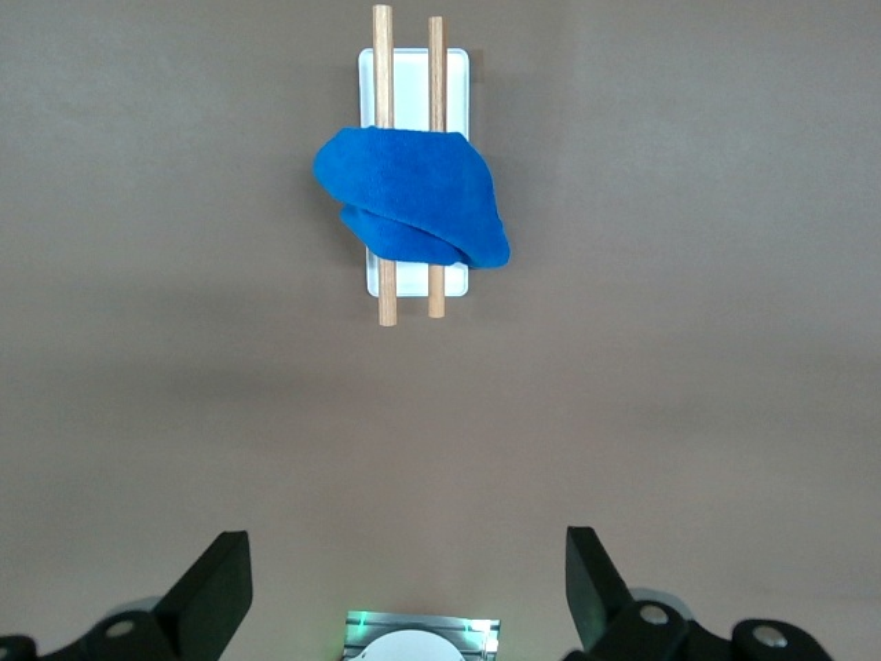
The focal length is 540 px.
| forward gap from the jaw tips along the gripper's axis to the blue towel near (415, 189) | 26 centimeters |
